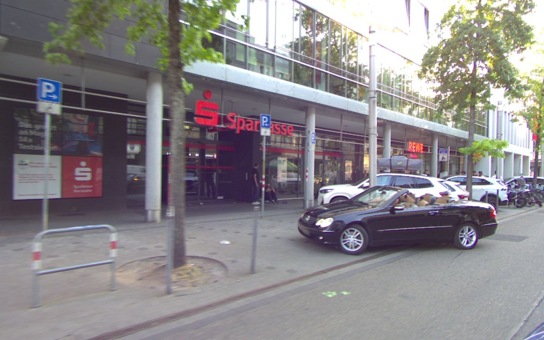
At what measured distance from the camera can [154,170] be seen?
1330 cm

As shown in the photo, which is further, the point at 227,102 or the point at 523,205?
the point at 523,205

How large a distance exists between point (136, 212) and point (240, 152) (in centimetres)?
636

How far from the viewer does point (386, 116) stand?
55.4ft

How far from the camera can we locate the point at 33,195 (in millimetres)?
9606

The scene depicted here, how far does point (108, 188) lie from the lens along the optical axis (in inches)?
434

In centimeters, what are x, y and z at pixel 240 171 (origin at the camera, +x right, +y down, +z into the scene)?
(-148, 7, 1602)

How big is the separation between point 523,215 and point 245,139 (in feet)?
39.2

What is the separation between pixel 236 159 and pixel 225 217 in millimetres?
6071

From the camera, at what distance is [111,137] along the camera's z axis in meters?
11.1

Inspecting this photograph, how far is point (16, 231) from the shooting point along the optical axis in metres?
7.24

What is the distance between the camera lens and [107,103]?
36.0 feet

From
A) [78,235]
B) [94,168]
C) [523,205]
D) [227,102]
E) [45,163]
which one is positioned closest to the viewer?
[78,235]

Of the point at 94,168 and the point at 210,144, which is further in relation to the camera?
the point at 210,144

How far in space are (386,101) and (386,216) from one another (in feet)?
38.9

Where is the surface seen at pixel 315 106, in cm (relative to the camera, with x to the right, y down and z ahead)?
(174, -248, 1384)

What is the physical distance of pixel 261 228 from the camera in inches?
346

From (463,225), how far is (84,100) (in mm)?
11012

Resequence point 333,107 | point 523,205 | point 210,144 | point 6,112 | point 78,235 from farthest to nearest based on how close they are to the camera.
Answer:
point 523,205 > point 210,144 > point 333,107 > point 6,112 > point 78,235

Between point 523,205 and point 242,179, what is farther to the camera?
point 523,205

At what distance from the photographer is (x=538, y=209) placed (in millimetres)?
17118

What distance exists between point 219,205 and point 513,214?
12.2 meters

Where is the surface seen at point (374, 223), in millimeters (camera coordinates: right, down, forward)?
(2073, 1042, 6959)
